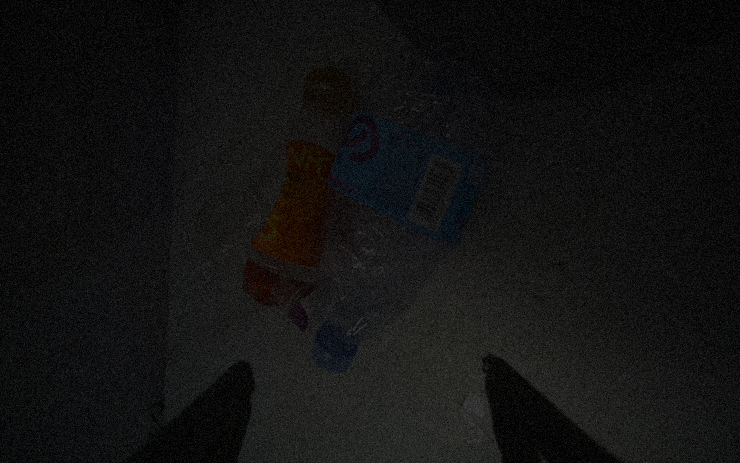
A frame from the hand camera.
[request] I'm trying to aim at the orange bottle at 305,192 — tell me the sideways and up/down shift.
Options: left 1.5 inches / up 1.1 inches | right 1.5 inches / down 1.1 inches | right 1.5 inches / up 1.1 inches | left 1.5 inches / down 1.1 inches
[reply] left 1.5 inches / up 1.1 inches
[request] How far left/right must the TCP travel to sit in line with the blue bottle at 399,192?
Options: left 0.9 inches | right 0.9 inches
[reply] right 0.9 inches
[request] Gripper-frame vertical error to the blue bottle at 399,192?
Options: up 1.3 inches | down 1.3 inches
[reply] up 1.3 inches
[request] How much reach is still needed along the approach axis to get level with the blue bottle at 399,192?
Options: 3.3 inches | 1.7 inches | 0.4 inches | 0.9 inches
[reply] 3.3 inches
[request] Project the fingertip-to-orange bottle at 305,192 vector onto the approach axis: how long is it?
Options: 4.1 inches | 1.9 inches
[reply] 4.1 inches
